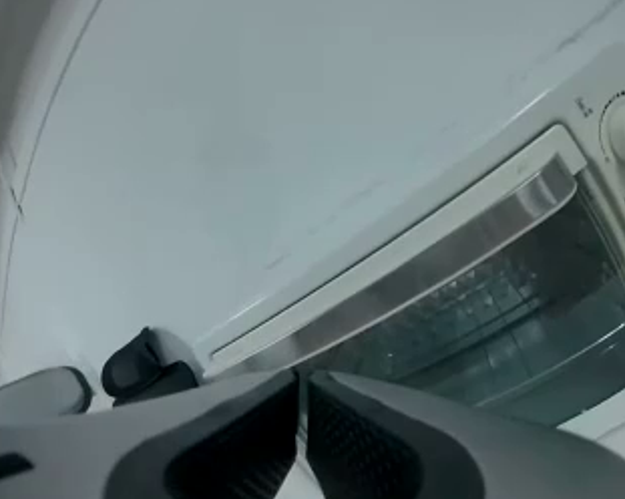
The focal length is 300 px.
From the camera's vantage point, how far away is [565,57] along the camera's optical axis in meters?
0.368

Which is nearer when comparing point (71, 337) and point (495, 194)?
point (495, 194)

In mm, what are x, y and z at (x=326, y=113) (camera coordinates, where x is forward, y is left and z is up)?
(556, -28, 265)

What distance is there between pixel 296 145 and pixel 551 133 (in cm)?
50.8

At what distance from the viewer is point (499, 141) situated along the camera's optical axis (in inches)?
6.09

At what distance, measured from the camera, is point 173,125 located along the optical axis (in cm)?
70.4

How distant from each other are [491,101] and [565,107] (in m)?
0.385

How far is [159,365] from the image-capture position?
863 mm

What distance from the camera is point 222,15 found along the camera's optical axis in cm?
57.9

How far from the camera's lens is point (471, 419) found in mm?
72

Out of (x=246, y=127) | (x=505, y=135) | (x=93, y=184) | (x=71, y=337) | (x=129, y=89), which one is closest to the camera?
(x=505, y=135)

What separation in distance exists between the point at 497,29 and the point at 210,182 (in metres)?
0.682

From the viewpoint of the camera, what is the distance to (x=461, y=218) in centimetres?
16.9

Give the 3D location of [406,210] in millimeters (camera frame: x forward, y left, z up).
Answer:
(183, -59, 24)

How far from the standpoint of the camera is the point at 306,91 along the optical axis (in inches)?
21.98

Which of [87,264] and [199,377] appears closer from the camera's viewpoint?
[199,377]

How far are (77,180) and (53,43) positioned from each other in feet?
2.171

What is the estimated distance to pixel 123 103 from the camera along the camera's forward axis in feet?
2.500

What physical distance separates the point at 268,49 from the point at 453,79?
1.251 feet

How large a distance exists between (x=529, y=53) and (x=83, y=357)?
1.992 metres

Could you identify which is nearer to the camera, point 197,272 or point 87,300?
point 197,272

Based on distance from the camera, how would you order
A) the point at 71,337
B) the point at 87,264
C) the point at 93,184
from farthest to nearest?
the point at 71,337 → the point at 87,264 → the point at 93,184

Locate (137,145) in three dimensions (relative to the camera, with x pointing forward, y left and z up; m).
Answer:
(0.773, 0.509, 0.297)
